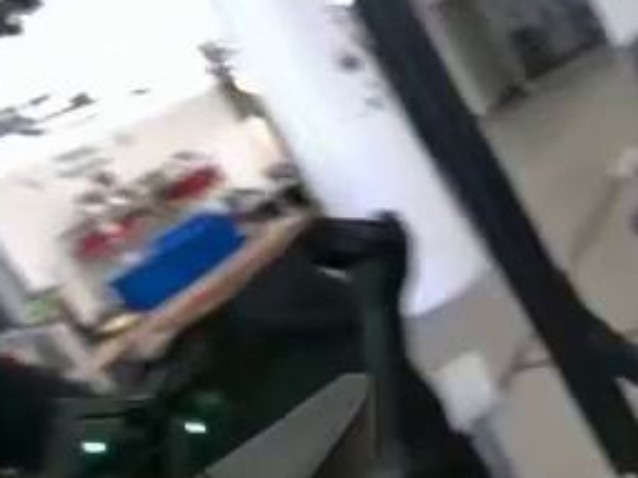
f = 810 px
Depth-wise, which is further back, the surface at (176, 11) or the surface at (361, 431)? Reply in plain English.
The surface at (176, 11) is further.
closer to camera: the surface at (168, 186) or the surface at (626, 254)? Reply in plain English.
The surface at (626, 254) is nearer.
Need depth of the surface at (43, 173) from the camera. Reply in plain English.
Its depth is about 5.0 metres.
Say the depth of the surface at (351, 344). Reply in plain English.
The camera is 1.6 metres from the surface at (351, 344).
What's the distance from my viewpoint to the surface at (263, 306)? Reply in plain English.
1.6 metres, roughly.
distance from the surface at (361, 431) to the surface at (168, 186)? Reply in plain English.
Estimated: 5.1 metres.
